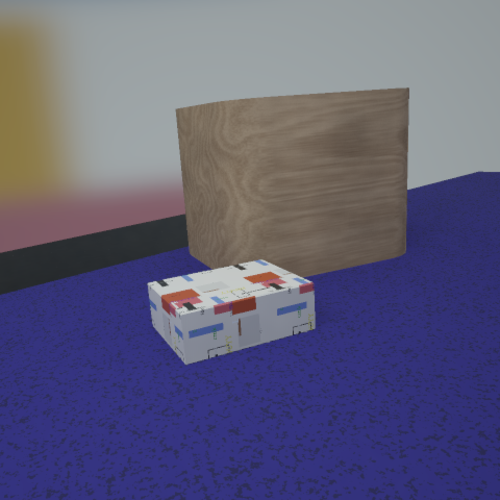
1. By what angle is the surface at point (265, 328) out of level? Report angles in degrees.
approximately 90°
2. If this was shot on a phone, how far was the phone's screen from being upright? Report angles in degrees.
approximately 15°
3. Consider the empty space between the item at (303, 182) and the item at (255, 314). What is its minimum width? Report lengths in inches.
approximately 1.3 in
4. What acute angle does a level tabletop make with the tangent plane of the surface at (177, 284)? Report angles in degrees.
approximately 0°
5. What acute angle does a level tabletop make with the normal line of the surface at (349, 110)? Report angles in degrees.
approximately 0°
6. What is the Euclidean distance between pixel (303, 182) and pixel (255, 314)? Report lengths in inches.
approximately 5.3 in
